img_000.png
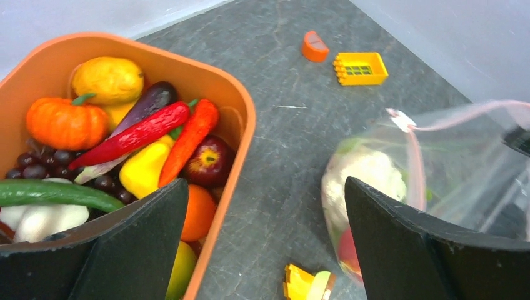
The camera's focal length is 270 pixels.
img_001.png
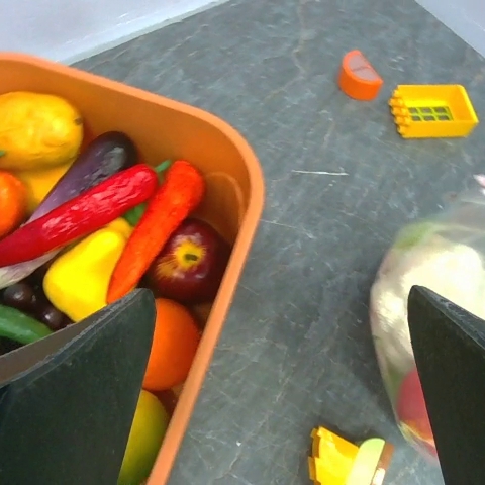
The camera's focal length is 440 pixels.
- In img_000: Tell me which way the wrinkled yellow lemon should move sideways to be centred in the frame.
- Right.
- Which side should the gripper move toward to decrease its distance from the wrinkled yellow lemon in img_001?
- Left.
